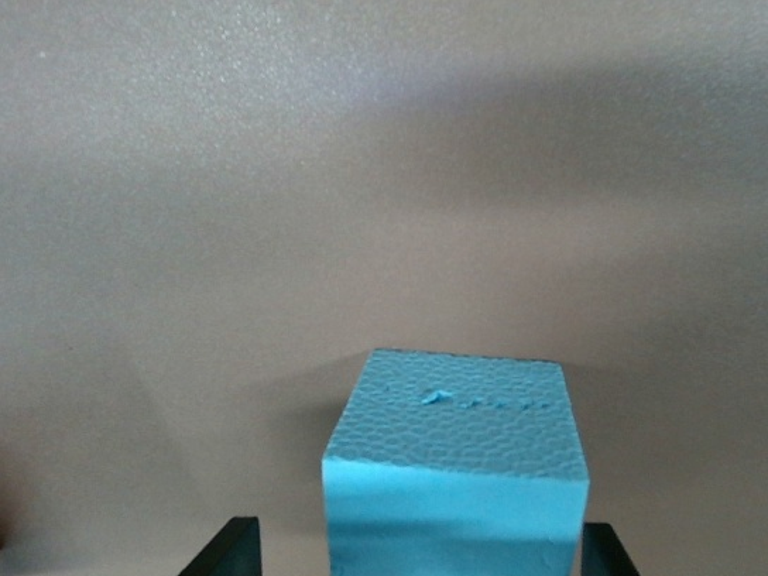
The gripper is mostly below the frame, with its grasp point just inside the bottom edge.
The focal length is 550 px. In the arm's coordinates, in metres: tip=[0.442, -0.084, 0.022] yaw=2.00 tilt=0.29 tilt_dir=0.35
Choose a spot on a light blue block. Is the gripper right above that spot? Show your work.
Light blue block: pixel (456, 482)
Spot straight below the gripper: (421, 550)
Offset right in the image ≈ 0.012 m
Offset up in the image ≈ 0.046 m
Image right, in the arm's axes = (cos(yaw), sin(yaw)) = (cos(2.00), sin(2.00)) = (-0.416, 0.909)
Image up, in the arm's axes = (-sin(yaw), cos(yaw)) = (-0.909, -0.416)
Move = offset right * image right + offset up * image up = 0.012 * (-0.416, 0.909) + 0.046 * (-0.909, -0.416) = (-0.047, -0.008) m
New position = tip + move = (0.442, -0.084) + (-0.047, -0.008) = (0.395, -0.092) m
Length of the move = sqrt((-0.047)^2 + (-0.008)^2) = 0.048 m
Lined up (within 0.02 m)? 0.048 >= 0.02, so no
